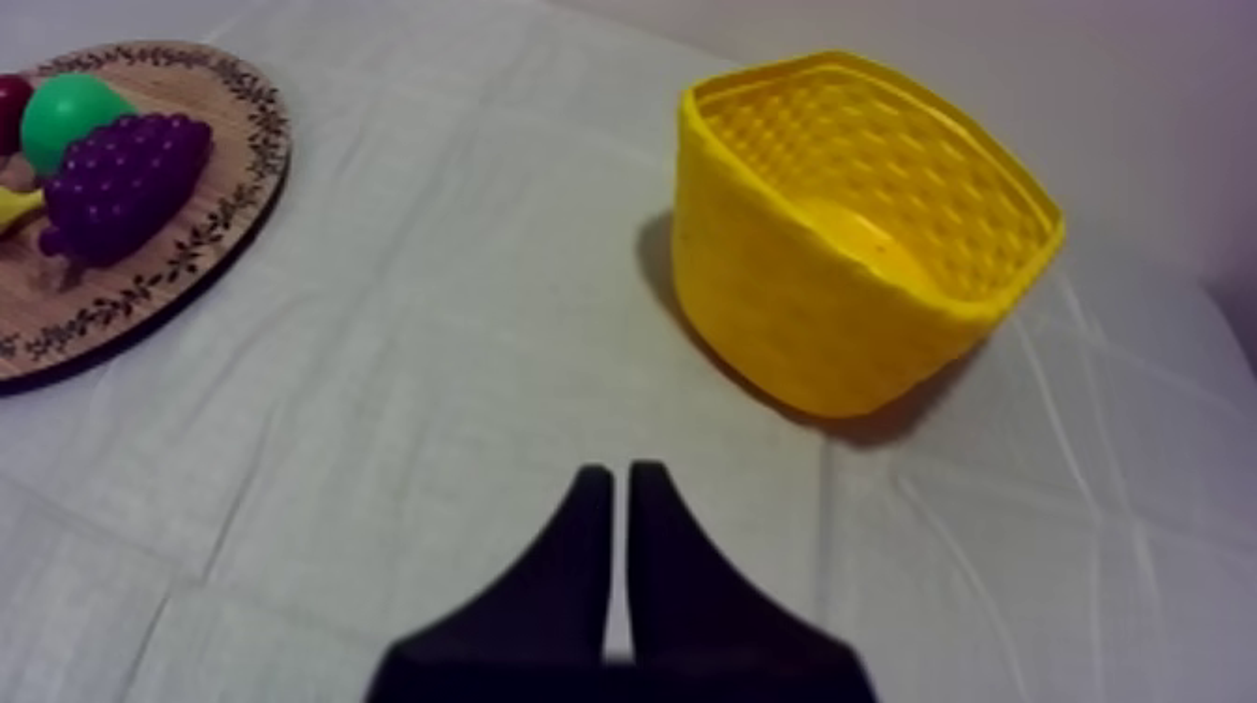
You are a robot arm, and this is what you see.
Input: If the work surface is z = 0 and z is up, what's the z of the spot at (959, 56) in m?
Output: approx. 0.084 m
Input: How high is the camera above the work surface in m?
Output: approx. 0.254 m
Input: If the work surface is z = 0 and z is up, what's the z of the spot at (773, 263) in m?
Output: approx. 0.078 m
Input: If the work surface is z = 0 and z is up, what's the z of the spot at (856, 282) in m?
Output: approx. 0.096 m
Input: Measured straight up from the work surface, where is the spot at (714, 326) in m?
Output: approx. 0.022 m
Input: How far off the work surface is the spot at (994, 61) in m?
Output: approx. 0.094 m
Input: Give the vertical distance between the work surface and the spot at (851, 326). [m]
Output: approx. 0.074 m
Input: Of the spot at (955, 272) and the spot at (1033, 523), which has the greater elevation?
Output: the spot at (955, 272)
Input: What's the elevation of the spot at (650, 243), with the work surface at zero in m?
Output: approx. 0.000 m
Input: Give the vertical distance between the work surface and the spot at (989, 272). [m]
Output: approx. 0.046 m
